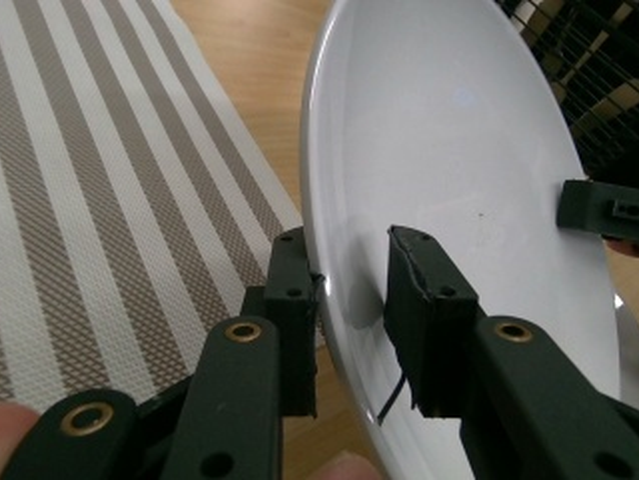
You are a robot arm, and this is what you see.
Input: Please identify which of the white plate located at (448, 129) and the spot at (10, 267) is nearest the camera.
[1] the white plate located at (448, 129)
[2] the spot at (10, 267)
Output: [2]
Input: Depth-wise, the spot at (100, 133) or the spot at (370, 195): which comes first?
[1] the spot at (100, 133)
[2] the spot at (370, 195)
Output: [2]
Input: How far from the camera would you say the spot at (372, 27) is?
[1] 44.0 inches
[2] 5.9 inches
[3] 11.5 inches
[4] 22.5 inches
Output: [2]
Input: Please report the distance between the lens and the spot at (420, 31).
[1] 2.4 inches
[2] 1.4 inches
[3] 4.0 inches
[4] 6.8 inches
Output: [4]
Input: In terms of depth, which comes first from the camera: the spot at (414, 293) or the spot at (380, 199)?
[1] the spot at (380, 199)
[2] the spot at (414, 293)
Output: [2]
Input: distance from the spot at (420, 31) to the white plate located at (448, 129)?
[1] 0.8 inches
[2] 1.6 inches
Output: [2]
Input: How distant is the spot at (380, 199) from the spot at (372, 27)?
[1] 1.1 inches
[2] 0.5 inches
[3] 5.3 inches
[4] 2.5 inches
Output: [4]
